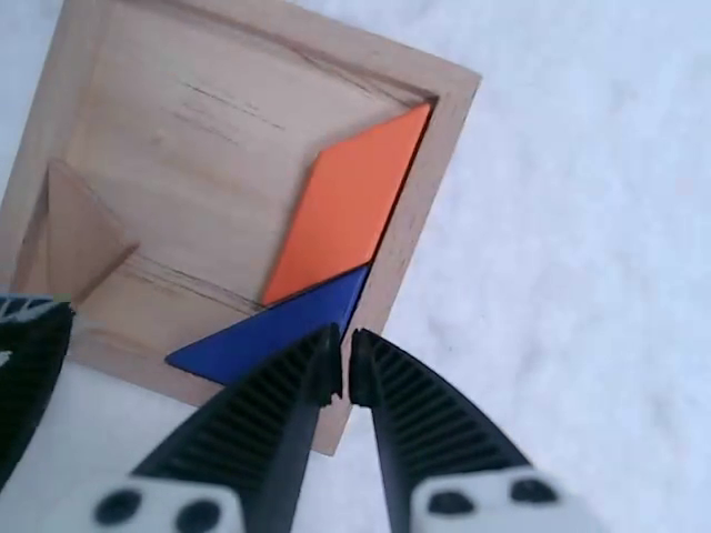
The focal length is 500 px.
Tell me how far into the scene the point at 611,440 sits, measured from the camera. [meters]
0.162 meters.
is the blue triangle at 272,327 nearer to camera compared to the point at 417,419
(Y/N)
N.
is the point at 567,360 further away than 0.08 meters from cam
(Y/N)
Y.
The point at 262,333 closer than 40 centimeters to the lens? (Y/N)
Y.
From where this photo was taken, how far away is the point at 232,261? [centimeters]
15.6 centimeters.
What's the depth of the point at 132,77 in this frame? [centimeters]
15.2 centimeters.
